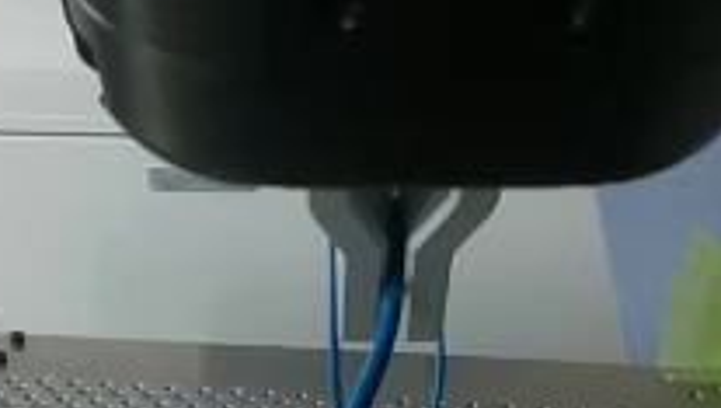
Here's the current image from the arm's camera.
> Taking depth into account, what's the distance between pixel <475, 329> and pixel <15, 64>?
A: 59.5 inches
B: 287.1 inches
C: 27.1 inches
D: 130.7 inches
C: 27.1 inches
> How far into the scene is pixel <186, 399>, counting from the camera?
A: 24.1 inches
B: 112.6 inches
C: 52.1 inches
A: 24.1 inches
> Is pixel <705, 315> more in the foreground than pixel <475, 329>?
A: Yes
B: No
A: Yes
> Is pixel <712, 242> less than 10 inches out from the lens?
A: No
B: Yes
A: No
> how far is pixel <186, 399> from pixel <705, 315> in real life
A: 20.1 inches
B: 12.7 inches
B: 12.7 inches
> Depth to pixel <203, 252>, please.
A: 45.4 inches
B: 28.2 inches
A: 45.4 inches
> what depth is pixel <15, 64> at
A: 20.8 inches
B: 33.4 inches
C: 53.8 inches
C: 53.8 inches
